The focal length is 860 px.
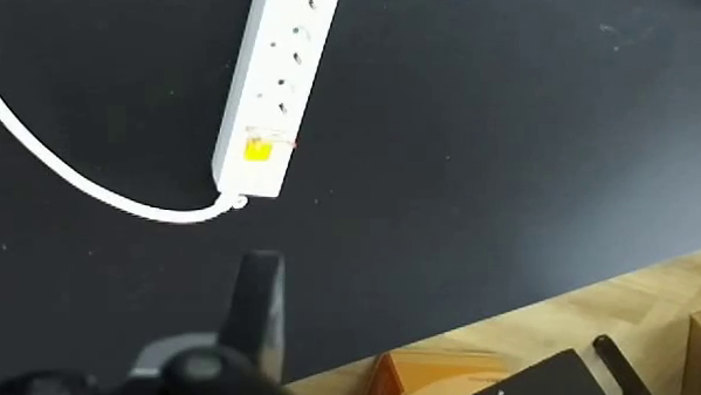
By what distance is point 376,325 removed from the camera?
840mm

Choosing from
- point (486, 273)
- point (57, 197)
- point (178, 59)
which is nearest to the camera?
point (178, 59)

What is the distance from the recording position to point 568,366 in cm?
150.8

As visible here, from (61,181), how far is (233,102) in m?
0.15

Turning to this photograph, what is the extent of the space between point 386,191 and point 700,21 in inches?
12.12

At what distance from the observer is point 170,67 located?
632mm

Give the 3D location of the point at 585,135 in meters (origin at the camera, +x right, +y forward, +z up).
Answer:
(0.213, 0.778, 0.056)

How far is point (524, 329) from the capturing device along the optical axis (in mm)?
2044

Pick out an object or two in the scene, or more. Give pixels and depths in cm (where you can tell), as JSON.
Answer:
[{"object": "white extension cord", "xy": [304, 1]}, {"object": "black worktop", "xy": [516, 97], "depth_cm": 73.3}]

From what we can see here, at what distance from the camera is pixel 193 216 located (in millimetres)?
699

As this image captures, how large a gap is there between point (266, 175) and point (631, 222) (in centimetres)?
39.8

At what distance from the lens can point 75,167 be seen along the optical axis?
0.66 metres

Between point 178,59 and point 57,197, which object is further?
point 57,197

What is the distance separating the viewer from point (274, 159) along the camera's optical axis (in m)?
0.66

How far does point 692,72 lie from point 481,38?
0.22 meters

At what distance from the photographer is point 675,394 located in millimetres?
2355

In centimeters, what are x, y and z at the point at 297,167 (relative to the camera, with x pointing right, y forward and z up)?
(-4.4, 71.2, 2.5)

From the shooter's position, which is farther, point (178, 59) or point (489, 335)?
point (489, 335)
